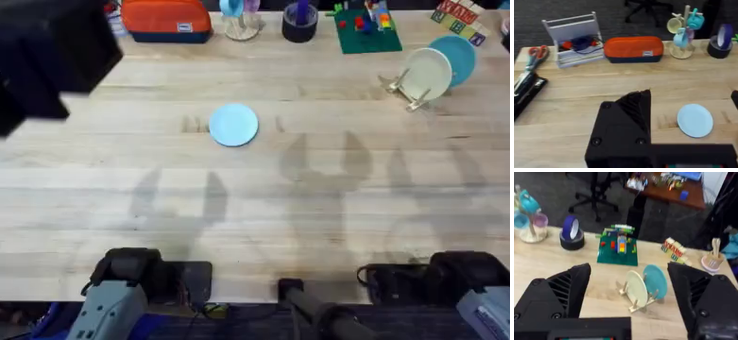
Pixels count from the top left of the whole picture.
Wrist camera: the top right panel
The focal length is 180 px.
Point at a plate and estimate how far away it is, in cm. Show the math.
Pixel: (695, 119)
Edges: (677, 120), (713, 120)
Size in pixels = 713 - 677 = 36 px
Physical size ≈ 11.8 cm
Distance from the camera = focal length · physical size / size in pixels = 180 · 11.8 / 36 = 59.0 cm
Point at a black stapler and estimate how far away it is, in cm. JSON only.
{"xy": [521, 99], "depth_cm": 59.3}
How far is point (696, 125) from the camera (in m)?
0.575
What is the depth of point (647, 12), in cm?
239.1
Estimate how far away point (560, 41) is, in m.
0.737
